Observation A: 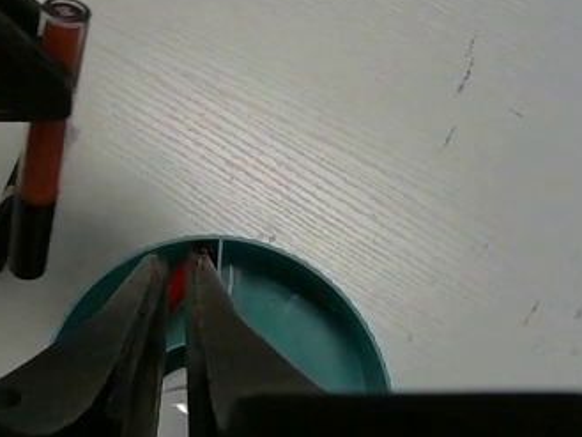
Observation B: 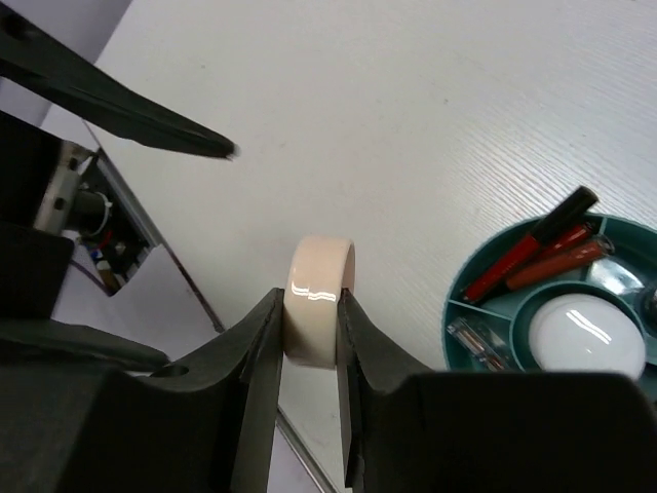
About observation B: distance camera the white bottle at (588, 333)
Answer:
Maybe 15.0 cm.
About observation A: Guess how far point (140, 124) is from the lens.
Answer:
I'd estimate 39.8 cm.
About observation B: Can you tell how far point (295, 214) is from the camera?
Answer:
44.7 cm from the camera.
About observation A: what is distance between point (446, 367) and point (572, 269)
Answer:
My estimate is 8.6 cm.
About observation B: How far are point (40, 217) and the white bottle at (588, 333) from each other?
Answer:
The distance is about 23.7 cm.
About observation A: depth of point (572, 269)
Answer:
Point (572, 269) sits about 39.1 cm away.
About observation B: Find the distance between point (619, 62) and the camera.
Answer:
I'd estimate 32.0 cm.
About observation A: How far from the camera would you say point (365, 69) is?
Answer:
Roughly 40.6 cm from the viewpoint.
